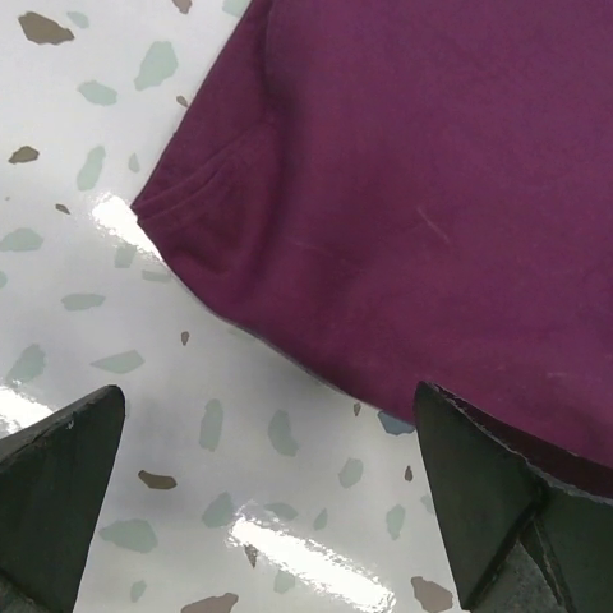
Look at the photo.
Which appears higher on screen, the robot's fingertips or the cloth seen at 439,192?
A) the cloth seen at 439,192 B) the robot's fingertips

A)

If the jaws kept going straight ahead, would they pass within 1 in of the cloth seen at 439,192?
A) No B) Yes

A)

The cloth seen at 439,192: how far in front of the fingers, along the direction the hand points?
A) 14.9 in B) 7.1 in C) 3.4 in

C)

